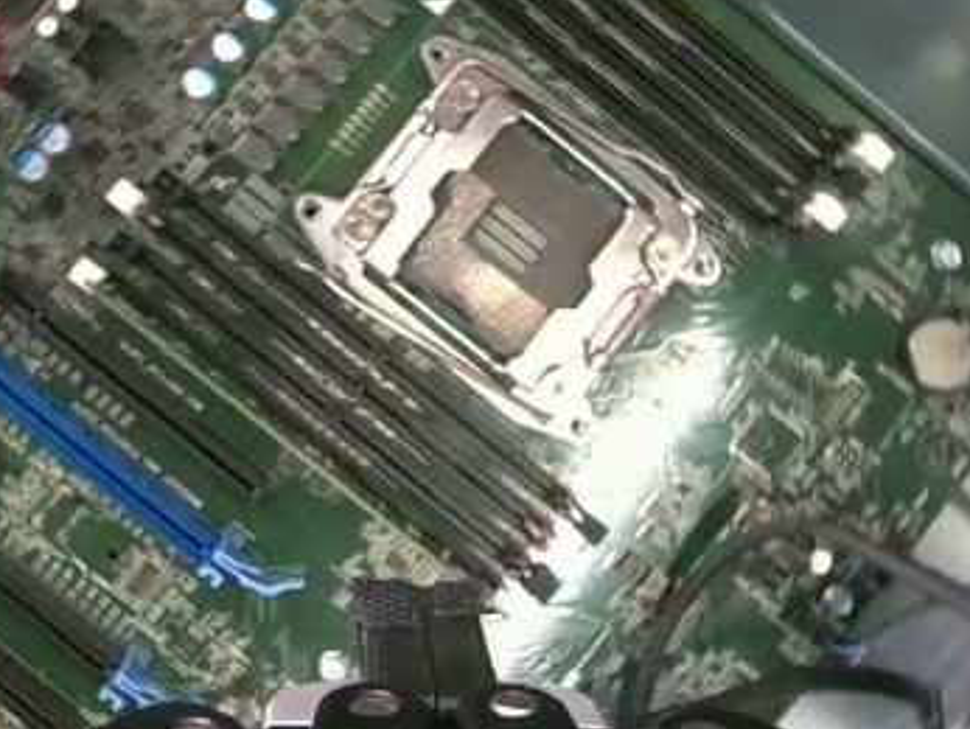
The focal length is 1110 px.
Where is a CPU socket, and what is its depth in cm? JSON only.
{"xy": [500, 236], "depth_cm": 30.3}
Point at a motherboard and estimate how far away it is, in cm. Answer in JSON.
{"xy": [351, 222], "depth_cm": 29.9}
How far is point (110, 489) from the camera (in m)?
0.292
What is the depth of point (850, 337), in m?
0.308
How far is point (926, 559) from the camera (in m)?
0.318
